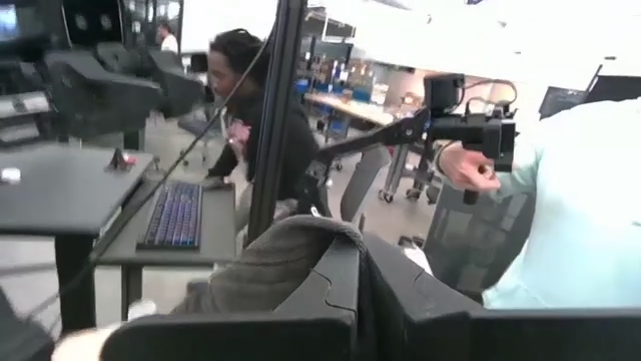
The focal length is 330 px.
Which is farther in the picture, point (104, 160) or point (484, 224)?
point (484, 224)

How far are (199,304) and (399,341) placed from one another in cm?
9.9

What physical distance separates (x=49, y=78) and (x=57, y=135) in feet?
0.133

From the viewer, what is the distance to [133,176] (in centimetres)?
106.1

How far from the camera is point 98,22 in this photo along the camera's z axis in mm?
270

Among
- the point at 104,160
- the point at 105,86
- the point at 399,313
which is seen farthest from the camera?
the point at 104,160

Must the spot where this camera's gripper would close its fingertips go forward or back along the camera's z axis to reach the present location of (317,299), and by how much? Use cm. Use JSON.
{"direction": "back", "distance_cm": 4.8}

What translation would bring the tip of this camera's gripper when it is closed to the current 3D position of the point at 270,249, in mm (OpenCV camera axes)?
(-29, 4, 6)

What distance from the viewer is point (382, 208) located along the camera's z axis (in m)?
3.727

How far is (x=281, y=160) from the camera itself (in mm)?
547

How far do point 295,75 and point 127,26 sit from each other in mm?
260

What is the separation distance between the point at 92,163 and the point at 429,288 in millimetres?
1304

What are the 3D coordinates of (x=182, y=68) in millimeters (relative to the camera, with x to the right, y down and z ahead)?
(-124, -102, 286)

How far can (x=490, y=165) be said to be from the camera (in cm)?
50.6

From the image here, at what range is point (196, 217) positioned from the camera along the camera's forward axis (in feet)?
3.350

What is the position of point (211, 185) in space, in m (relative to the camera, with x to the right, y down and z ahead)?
(-0.446, 0.005, 1.301)

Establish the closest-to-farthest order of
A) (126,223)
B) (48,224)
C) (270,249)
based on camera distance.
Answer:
1. (270,249)
2. (48,224)
3. (126,223)

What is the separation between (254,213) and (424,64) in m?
4.652

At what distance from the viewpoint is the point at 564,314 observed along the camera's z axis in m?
0.034

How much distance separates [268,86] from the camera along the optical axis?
0.507m

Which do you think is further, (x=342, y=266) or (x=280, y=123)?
(x=280, y=123)

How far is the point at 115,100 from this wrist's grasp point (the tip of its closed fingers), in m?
0.226

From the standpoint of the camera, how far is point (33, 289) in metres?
1.659

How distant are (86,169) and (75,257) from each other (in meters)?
0.371

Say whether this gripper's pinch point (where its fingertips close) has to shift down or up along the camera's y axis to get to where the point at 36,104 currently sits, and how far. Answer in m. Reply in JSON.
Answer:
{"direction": "up", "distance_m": 0.074}

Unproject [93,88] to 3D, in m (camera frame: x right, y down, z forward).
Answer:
(-0.166, -0.069, 0.233)

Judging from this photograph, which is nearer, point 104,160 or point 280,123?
point 280,123
